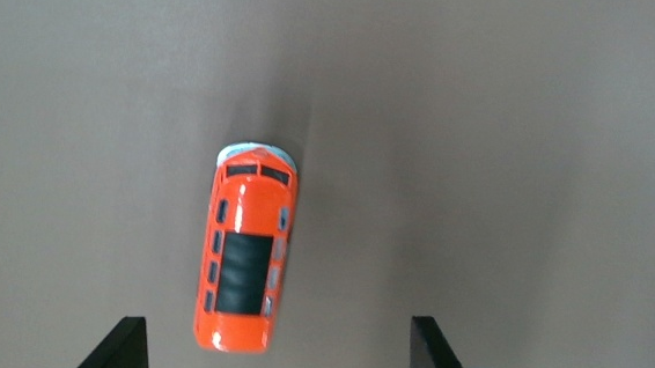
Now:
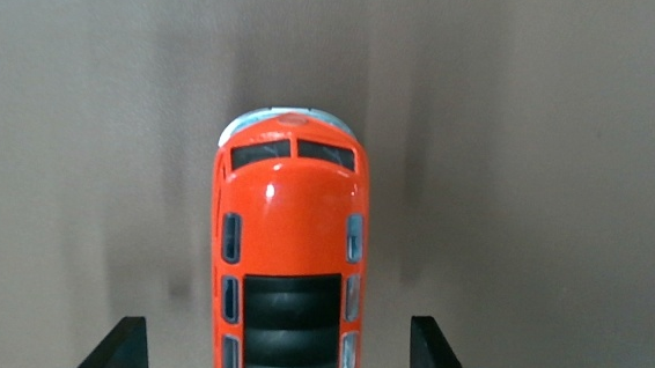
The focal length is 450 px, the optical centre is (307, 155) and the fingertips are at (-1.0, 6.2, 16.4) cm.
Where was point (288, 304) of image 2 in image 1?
[245, 247]
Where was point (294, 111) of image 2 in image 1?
[262, 147]
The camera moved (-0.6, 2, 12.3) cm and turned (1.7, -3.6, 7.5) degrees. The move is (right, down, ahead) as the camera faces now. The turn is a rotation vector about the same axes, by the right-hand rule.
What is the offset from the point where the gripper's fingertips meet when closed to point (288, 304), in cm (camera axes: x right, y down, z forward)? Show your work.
In image 1: (245, 247)
Lens distortion: small
With the camera's turn undone = (245, 247) rotated by (-1.7, 3.6, -7.5) degrees = (287, 266)
Disparity in y = 266 - 304 = -38 px
Pixels from centre = 266 - 155 = 111 px
Depth = (focal length * move down - pixels from centre * move ahead) / disparity = (450 * 2 - 111 * 12.3) / (-38) = (900 - 1365.3) / (-38) = -465.3 / (-38) = 12.2 cm
Right of the camera = (x - centre x) * depth / focal length = (288 - 307) * 12.2 / 450 = -0.5 cm
Down from the camera = (y - centre y) * depth / focal length = (304 - 155) * 12.2 / 450 = 4.0 cm
From the fingertips = (right, down, depth) - fingertips = (-0.5, 4.0, 12.2) - (-1.0, 6.2, 16.4) = (0.5, -2.2, -4.2) cm
Between the fingers? no
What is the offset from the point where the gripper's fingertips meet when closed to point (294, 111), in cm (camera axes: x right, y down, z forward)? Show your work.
In image 1: (262, 147)
Lens distortion: small
With the camera's turn undone = (262, 147) rotated by (-1.7, 3.6, -7.5) degrees = (291, 164)
Disparity in y = 164 - 111 = 53 px
Pixels from centre = 164 - 155 = 9 px
Depth = (focal length * move down - pixels from centre * move ahead) / disparity = (450 * 2 - 9 * 12.3) / 53 = (900 - 110.7) / 53 = 789.3 / 53 = 14.9 cm
Right of the camera = (x - centre x) * depth / focal length = (294 - 307) * 14.9 / 450 = -0.4 cm
Down from the camera = (y - centre y) * depth / focal length = (111 - 155) * 14.9 / 450 = -1.5 cm
From the fingertips = (right, down, depth) - fingertips = (-0.4, -1.5, 14.9) - (-1.0, 6.2, 16.4) = (0.6, -7.7, -1.5) cm
Between the fingers? no
